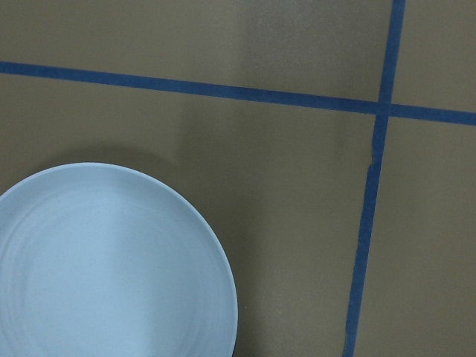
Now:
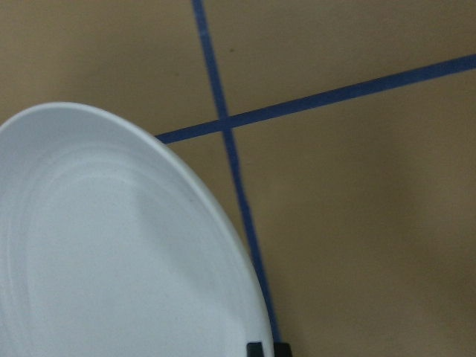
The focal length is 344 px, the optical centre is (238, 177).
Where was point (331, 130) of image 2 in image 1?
[32, 101]
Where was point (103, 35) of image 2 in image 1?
out of view
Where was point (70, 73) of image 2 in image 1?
out of view
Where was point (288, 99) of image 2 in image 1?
[5, 61]
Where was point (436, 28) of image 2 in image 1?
[133, 45]
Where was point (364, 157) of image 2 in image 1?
[51, 133]
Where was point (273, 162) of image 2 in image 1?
out of view
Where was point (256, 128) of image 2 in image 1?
out of view
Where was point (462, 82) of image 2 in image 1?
[140, 96]
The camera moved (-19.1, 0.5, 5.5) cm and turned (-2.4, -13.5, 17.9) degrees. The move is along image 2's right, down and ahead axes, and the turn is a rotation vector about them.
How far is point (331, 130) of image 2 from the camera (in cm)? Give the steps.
Same point in image 1: (32, 101)
Lens distortion: small
Without the rotation = (32, 101) rotated by (2.4, 13.5, -17.9) degrees = (115, 144)
Disparity in x = 115 - 331 = -216 px
Pixels from centre = 115 - 238 = -123 px
Depth = (focal length * move right - pixels from centre * move ahead) / disparity = (344 * (-19.1) - (-123) * 5.5) / (-216) = (-6570.4 - (-676.5)) / (-216) = -5893.9 / (-216) = 27.3 cm
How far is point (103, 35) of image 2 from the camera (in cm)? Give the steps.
Same point in image 1: out of view, so can't triangulate
Estimated depth: about 31.8 cm
